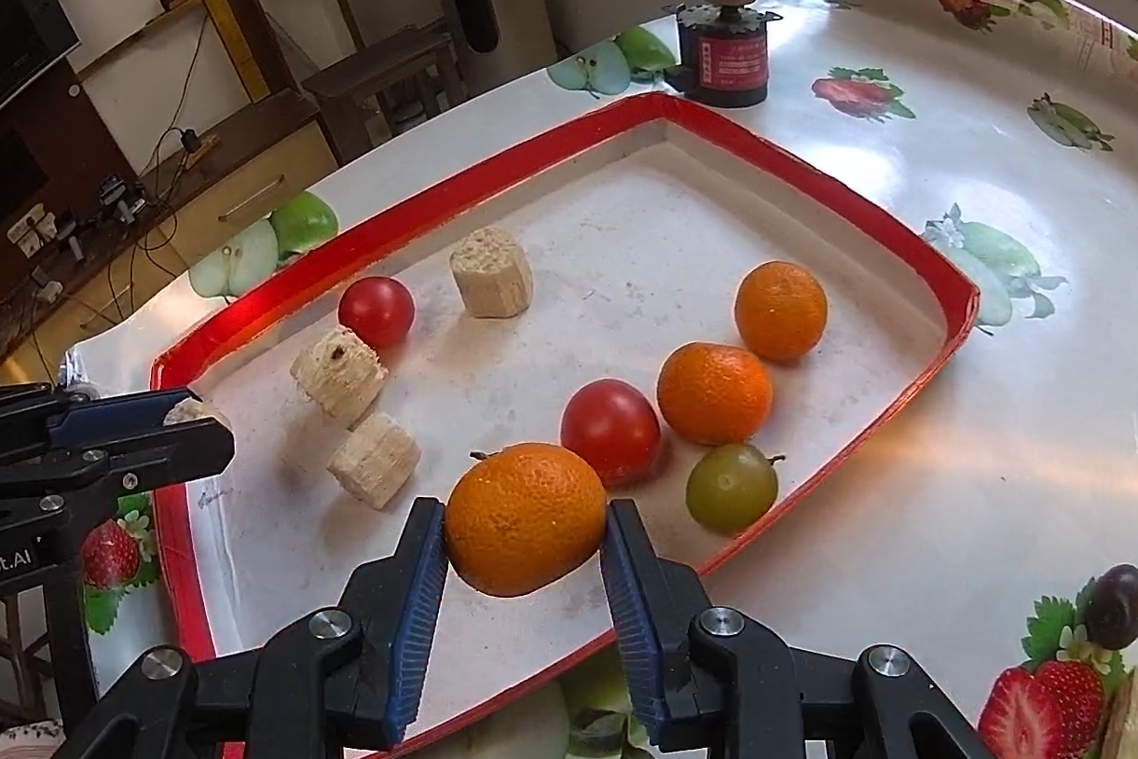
A list sorted from nearest to farthest from the camera puts the orange at pixel (523, 517) before the beige chunk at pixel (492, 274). Is that order correct or wrong?
Answer: correct
Of the beige chunk and the orange at pixel (523, 517), is the beige chunk the one that isn't nearer the camera?
Answer: yes
If I stand where the camera is, which way do I move my hand to go from the beige chunk to the green fruit at pixel (735, 484), right or left?
Answer: right
Which direction, as seen by the camera, would carry the green fruit at pixel (735, 484) away from the beige chunk rather than toward it: left or right?
Answer: right
